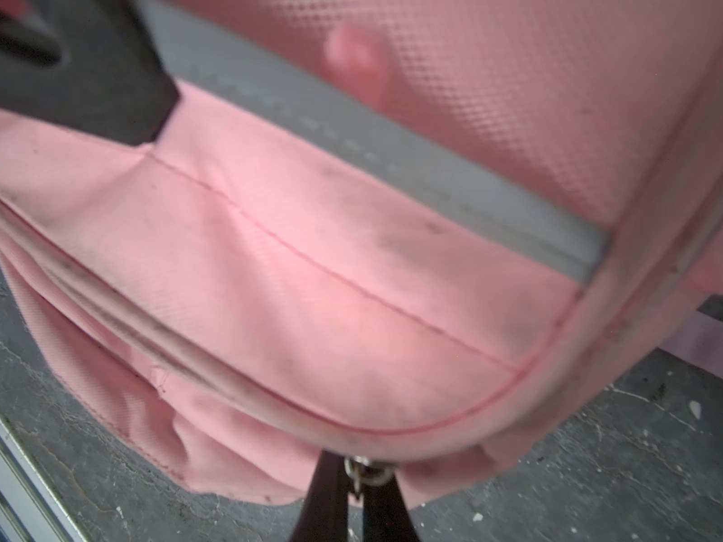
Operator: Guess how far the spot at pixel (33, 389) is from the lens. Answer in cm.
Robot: Approximately 23.3 cm.
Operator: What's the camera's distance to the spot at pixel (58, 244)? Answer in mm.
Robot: Approximately 85 mm.
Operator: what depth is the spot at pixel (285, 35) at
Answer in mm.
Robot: Approximately 48 mm.
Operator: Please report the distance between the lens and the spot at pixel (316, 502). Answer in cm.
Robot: Approximately 6.5 cm.
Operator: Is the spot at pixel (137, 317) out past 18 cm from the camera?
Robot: No.
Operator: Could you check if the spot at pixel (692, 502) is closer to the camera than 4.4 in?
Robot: No.
